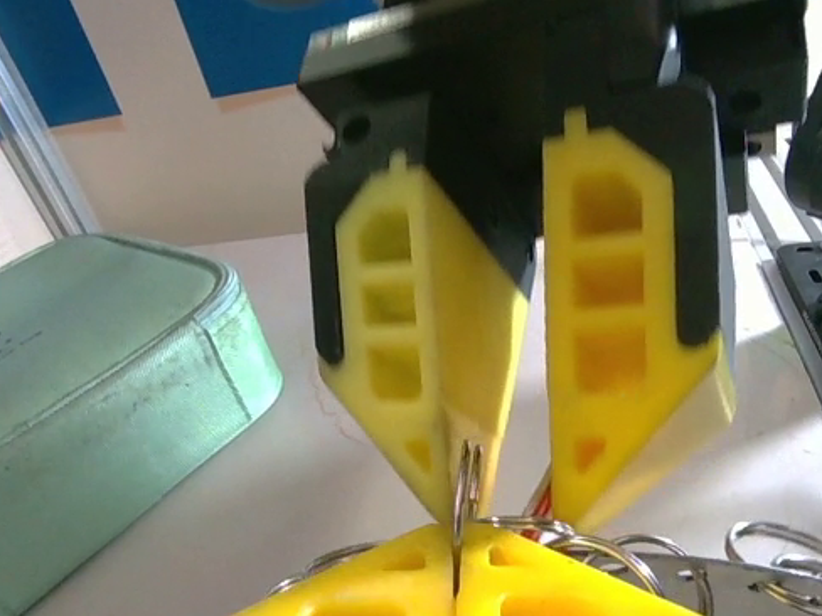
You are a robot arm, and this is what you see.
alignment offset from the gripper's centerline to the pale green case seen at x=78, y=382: Left by 19.7 centimeters, down by 10.9 centimeters
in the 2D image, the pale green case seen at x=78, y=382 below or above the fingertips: Above
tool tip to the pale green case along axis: 22.5 centimeters
